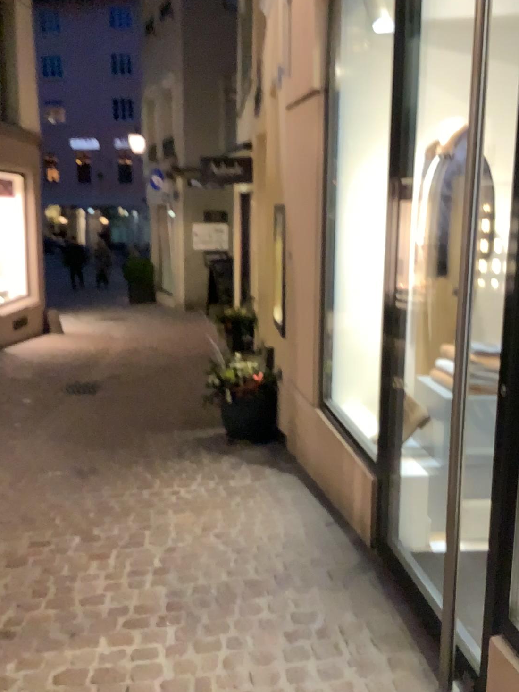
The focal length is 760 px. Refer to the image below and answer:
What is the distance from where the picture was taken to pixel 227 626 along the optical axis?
8.81 feet

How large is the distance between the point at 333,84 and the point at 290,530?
242 centimetres

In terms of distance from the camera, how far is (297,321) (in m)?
4.23

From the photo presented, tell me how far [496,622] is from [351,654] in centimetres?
62

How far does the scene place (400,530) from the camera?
10.7 feet

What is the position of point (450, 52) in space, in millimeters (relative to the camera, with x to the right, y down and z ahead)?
(973, -1497, 3875)

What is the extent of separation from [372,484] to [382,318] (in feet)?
2.29

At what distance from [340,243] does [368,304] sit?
1.27 ft

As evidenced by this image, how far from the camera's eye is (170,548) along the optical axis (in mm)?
3389

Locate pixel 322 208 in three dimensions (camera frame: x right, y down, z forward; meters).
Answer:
(0.36, -0.78, 4.29)

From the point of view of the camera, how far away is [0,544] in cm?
352

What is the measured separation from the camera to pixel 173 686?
7.69 ft

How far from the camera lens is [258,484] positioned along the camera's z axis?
4284 mm

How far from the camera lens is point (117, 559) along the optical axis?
329 centimetres

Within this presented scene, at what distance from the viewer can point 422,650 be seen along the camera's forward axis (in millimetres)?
2505

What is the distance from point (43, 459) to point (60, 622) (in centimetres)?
218

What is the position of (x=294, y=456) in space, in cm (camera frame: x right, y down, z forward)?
(21, 65, 451)
